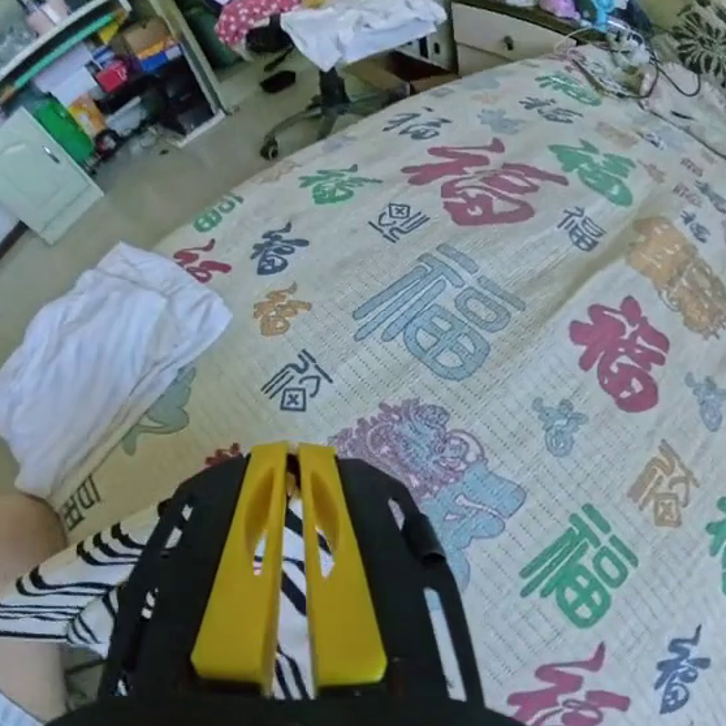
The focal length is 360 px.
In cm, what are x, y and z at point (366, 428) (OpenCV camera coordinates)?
(0.4, 6.6, 37.2)

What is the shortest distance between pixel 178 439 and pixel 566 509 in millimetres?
436

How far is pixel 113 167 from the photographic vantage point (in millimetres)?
1919

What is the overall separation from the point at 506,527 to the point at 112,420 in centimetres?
48.7

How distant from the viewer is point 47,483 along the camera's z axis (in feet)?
1.188

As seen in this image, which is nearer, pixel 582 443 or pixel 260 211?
pixel 582 443

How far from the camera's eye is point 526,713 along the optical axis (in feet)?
0.722

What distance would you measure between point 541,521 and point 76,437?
570 mm

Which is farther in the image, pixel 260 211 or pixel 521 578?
pixel 260 211

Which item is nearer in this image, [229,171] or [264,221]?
[264,221]

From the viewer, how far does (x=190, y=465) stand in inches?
14.78

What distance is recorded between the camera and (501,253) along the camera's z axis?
0.462m

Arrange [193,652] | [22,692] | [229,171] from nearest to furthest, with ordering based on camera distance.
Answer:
1. [193,652]
2. [22,692]
3. [229,171]

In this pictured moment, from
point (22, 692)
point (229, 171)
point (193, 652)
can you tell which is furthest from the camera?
point (229, 171)

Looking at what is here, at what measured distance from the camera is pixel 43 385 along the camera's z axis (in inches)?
15.24

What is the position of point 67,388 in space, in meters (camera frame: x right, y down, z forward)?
(-0.398, 0.012, 0.391)

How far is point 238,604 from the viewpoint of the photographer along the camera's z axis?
5.6cm

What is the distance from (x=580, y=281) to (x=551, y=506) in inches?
10.97

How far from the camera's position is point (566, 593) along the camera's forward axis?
27.4 cm

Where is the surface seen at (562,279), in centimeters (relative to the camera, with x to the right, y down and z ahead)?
(25.0, -11.4, 43.4)

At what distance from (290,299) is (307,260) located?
0.218 ft

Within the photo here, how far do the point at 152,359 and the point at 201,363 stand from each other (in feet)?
0.215

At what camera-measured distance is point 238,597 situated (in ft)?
0.189
